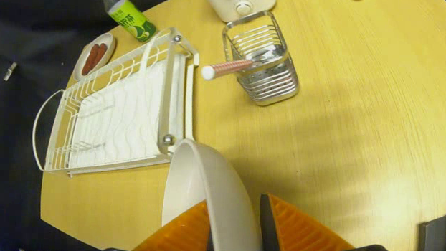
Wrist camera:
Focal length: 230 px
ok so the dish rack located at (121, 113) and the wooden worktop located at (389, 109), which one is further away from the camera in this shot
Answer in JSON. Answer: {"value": "dish rack"}
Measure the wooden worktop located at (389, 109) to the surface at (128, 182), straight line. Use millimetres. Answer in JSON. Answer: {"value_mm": 439}
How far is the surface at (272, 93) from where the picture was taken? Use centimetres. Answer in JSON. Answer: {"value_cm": 30.5}
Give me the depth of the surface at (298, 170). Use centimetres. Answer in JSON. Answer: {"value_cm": 27.2}
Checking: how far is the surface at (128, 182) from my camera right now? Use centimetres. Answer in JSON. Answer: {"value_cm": 40.2}
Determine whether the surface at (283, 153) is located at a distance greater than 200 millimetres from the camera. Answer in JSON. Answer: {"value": true}
